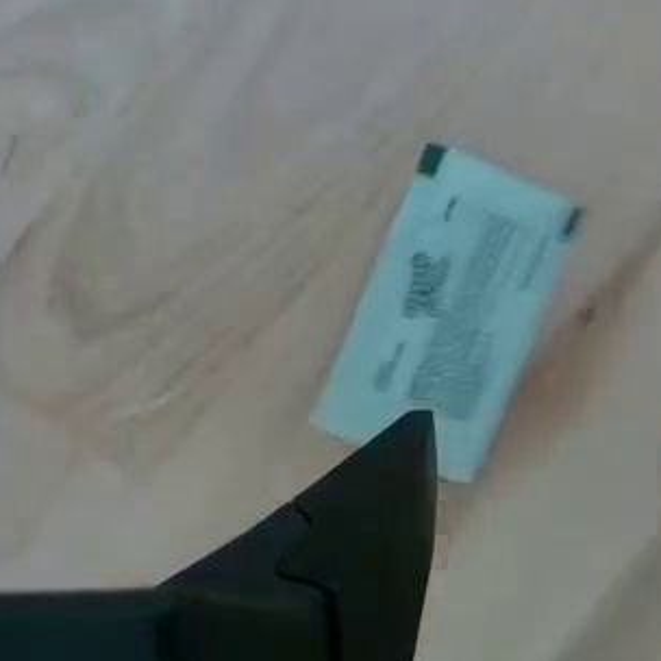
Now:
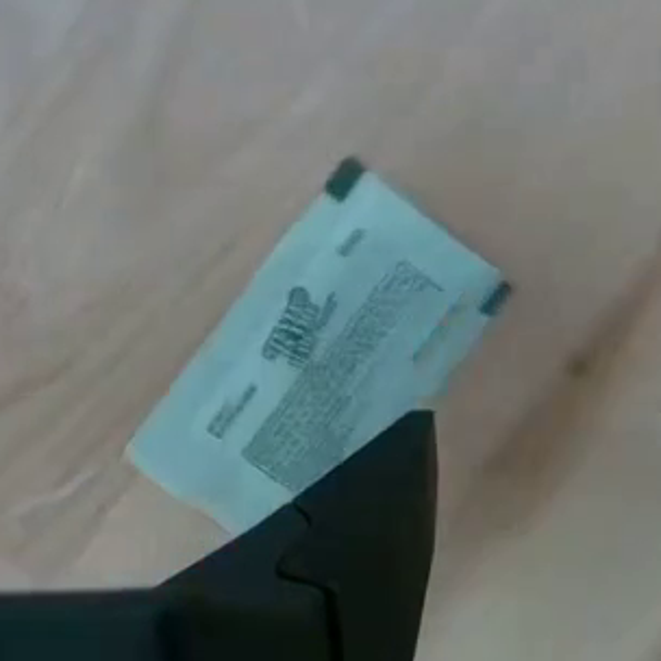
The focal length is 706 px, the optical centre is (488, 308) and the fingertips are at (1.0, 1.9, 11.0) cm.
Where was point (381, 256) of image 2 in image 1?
[475, 213]
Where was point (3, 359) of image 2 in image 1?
[118, 289]
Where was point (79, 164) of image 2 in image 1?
[192, 129]
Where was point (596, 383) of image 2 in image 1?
[612, 324]
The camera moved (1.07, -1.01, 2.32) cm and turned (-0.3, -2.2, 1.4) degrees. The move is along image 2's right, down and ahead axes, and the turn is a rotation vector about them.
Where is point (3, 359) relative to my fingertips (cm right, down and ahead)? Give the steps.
Match in image 1: (118, 289)
Lens distortion: small
Corrected for the turn = (118, 289) rotated by (0.3, 2.2, -1.4) degrees = (151, 294)
Parallax in x = 151 - 3 = 148 px
Pixels from centre = 151 - 488 = -337 px
Depth = (focal length * move right - pixels from centre * move ahead) / parallax = (706 * 1.07 - (-337) * 2.32) / 148 = (755.42 - (-781.84)) / 148 = 1537.26 / 148 = 10.4 cm
Right of the camera = (x - centre x) * depth / focal length = (3 - 488) * 10.4 / 706 = -7.1 cm
Down from the camera = (y - centre y) * depth / focal length = (359 - 308) * 10.4 / 706 = 0.8 cm
From the fingertips = (right, down, depth) - fingertips = (-7.1, 0.8, 10.4) - (1.0, 1.9, 11.0) = (-8.1, -1.1, -0.6) cm
Between the fingers? no
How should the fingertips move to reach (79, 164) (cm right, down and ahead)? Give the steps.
Match in image 1: (192, 129)
Lens distortion: small
Corrected for the turn = (192, 129) rotated by (0.3, 2.2, -1.4) degrees = (219, 135)
Parallax in x = 219 - 79 = 140 px
Pixels from centre = 219 - 488 = -269 px
Depth = (focal length * move right - pixels from centre * move ahead) / parallax = (706 * 1.07 - (-269) * 2.32) / 140 = (755.42 - (-624.08)) / 140 = 1379.5 / 140 = 9.9 cm
Right of the camera = (x - centre x) * depth / focal length = (79 - 488) * 9.9 / 706 = -5.7 cm
Down from the camera = (y - centre y) * depth / focal length = (164 - 308) * 9.9 / 706 = -2.0 cm
From the fingertips = (right, down, depth) - fingertips = (-5.7, -2.0, 9.9) - (1.0, 1.9, 11.0) = (-6.7, -3.9, -1.1) cm
Between the fingers? no
